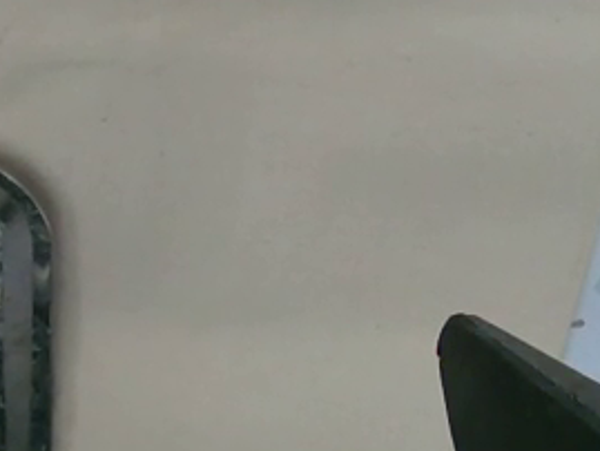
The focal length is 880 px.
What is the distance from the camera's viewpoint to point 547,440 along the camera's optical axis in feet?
0.352

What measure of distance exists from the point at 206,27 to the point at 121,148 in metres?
0.049

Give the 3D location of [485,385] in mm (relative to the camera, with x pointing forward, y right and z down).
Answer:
(130, 26, 23)

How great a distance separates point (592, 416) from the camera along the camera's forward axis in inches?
3.97

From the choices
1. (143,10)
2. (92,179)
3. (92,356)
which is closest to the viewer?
(143,10)

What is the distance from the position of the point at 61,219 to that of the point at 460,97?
0.139 meters

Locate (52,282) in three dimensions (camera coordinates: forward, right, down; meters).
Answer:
(0.306, -0.088, 0.020)

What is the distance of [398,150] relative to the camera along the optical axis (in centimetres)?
28.9

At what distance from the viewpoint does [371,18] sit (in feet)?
0.897

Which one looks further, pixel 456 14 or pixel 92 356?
pixel 92 356

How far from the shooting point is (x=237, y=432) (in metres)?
0.330

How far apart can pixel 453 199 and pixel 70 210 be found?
12.9 cm

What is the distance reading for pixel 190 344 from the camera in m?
0.316

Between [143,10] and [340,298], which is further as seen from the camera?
[340,298]

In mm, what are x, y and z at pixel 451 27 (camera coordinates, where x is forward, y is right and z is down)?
(275, 46, -60)

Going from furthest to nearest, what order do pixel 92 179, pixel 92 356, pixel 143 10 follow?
pixel 92 356, pixel 92 179, pixel 143 10

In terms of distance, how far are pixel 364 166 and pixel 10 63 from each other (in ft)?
0.395

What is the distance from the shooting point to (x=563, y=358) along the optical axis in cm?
31.9

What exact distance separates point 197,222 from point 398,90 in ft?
0.260

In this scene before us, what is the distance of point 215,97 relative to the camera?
282 millimetres

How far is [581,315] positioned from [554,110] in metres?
0.075

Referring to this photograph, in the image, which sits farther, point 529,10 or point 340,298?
point 340,298

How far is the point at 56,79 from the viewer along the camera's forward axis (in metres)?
0.279
